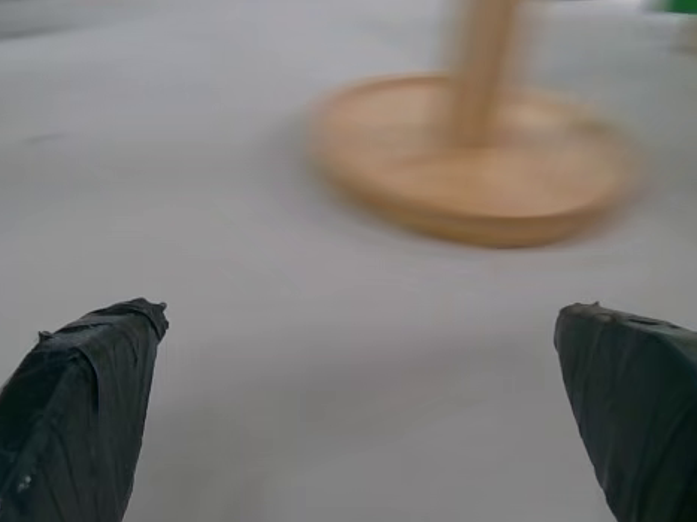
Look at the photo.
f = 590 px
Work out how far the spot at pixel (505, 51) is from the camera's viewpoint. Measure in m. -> 0.222
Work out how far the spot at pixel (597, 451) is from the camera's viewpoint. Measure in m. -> 0.089
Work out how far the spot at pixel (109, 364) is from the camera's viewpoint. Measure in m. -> 0.075
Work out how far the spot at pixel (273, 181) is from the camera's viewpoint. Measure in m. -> 0.229
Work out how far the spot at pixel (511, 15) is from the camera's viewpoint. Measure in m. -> 0.215
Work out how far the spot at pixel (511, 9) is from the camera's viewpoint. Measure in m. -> 0.214
